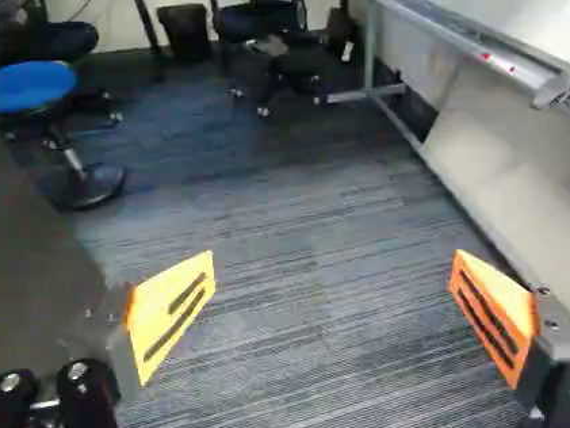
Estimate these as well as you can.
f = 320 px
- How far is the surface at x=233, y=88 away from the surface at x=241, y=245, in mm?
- 1458 millimeters
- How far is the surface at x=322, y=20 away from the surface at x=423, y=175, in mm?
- 2213 millimeters
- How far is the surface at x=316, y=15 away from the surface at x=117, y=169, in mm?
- 2348 millimeters
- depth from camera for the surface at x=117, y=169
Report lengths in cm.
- 165.3 centimeters
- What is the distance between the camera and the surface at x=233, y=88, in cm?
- 234.7 centimeters
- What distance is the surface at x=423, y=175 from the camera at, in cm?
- 151.9 centimeters
